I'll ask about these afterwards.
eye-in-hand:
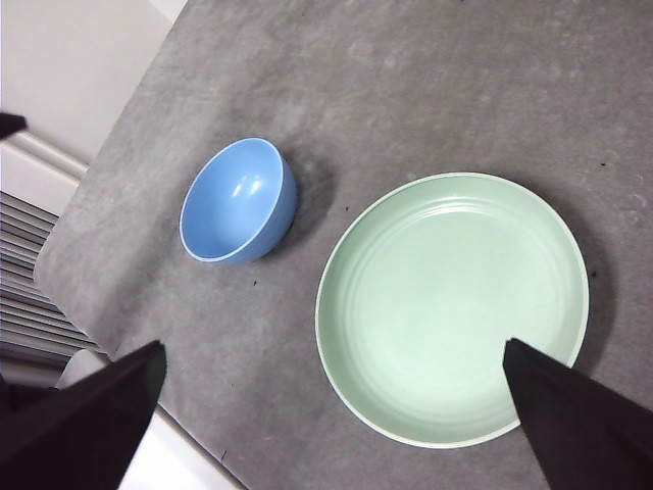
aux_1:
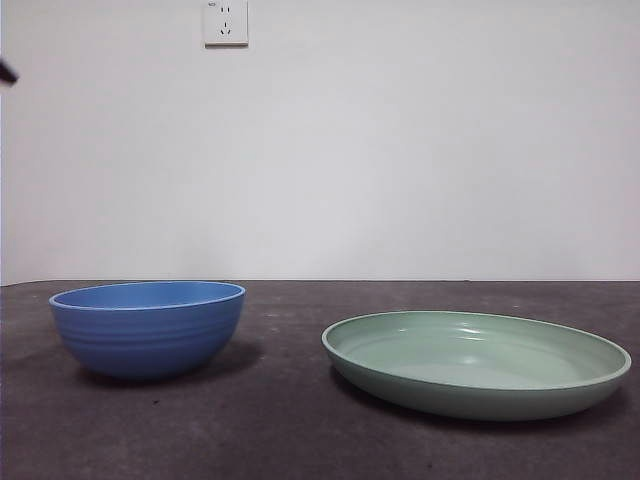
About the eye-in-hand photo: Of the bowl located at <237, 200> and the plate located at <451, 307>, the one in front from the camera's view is the plate.
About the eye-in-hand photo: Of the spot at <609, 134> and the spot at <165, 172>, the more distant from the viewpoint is the spot at <165, 172>.
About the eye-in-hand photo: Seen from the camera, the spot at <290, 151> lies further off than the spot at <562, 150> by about 17 cm.
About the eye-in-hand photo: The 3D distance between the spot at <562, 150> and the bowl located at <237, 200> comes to 32 cm.
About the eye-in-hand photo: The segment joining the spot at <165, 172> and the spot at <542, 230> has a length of 51 cm.
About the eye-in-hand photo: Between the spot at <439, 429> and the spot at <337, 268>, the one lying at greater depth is the spot at <337, 268>.
